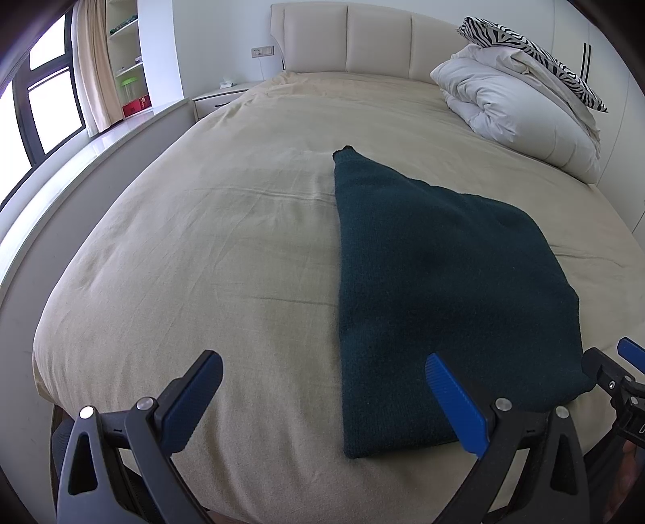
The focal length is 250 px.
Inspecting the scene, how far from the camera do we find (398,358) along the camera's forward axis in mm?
140

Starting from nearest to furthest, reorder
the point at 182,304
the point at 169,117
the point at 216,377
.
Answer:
the point at 216,377
the point at 182,304
the point at 169,117

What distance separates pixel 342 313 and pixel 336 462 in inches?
3.93

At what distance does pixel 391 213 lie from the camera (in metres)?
0.193

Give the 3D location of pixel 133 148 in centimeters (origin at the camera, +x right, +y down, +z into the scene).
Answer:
(-101.8, -70.2, 88.9)

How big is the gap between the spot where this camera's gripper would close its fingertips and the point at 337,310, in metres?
0.056

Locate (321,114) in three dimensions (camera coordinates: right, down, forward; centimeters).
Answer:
(-0.5, -39.6, 49.7)

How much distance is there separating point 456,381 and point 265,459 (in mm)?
119

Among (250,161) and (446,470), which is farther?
(250,161)

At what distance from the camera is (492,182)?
0.343 meters

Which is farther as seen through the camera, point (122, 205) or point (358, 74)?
point (358, 74)

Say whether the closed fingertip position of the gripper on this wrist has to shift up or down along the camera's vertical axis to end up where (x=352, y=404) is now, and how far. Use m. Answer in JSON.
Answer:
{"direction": "down", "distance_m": 0.037}

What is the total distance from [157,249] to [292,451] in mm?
234

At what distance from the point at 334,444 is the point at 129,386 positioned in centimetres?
16.1

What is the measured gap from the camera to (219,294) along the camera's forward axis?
19.1cm

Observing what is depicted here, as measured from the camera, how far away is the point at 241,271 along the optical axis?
8.06 inches

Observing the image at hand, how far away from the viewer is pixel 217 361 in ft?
0.342

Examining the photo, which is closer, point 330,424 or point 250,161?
point 330,424

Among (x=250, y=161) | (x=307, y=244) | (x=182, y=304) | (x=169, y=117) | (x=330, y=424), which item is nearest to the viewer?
(x=330, y=424)

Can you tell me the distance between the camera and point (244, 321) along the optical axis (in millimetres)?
176

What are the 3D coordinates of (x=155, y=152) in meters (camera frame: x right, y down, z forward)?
(-1.003, -0.760, 1.077)

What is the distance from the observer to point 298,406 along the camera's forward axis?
0.462 ft

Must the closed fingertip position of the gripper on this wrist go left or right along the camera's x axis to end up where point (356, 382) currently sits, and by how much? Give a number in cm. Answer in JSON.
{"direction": "right", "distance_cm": 2.0}

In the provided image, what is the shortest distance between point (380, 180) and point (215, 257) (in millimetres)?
176

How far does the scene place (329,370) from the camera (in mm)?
156

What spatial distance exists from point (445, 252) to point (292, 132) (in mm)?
384

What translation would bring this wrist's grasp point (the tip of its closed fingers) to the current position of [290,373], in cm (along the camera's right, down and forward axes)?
(-2.2, 2.8, 2.4)
